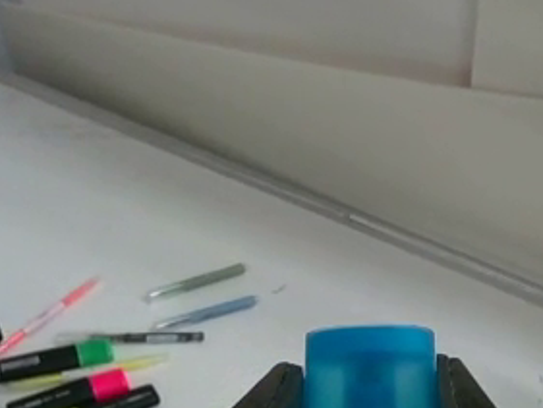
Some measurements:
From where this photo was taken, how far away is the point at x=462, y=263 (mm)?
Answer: about 969 millimetres
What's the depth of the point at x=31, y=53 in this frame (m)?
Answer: about 1.098 metres
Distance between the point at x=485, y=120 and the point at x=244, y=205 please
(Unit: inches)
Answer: about 12.4 inches
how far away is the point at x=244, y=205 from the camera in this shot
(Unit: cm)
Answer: about 97.2 centimetres
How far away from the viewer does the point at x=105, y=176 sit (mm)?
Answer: about 964 millimetres
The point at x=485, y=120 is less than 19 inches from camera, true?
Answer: nope
